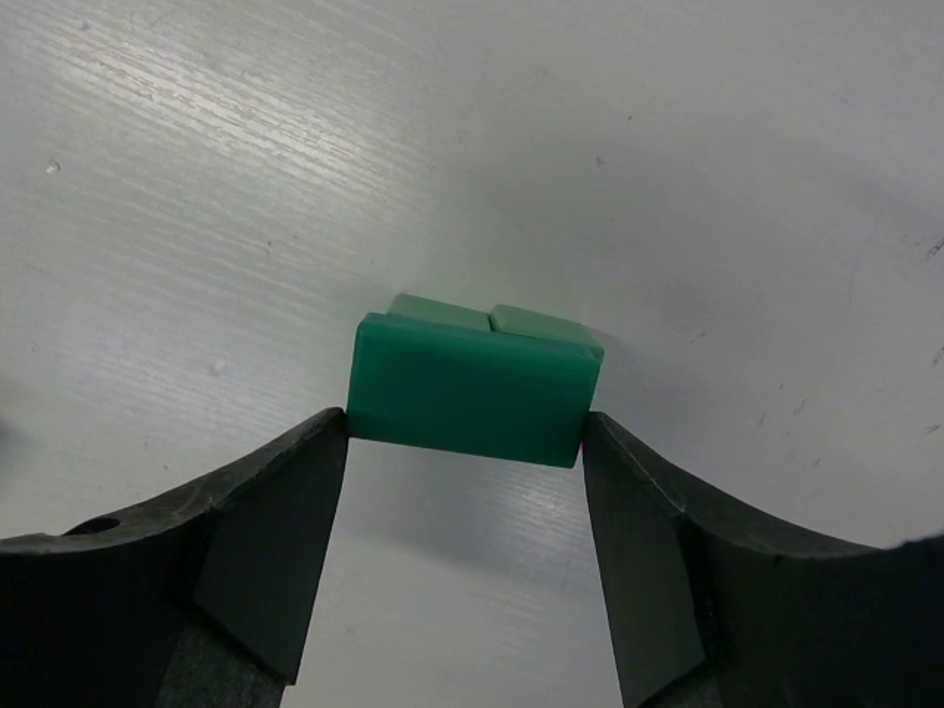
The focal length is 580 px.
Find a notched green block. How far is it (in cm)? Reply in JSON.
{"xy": [444, 387], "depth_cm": 14.2}
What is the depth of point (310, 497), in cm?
12.0
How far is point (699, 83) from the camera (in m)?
0.168
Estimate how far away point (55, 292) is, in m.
0.172
